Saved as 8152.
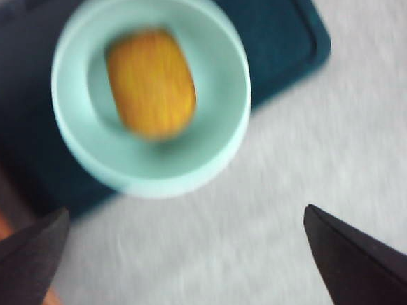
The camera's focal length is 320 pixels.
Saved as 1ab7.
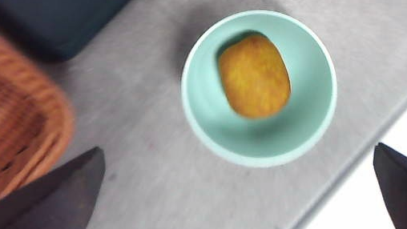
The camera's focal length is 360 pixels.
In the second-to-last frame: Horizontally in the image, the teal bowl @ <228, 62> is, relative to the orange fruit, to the right.
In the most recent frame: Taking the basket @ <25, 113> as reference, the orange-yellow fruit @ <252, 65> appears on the right side in the photo.
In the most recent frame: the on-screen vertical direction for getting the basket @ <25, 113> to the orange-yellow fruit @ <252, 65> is up
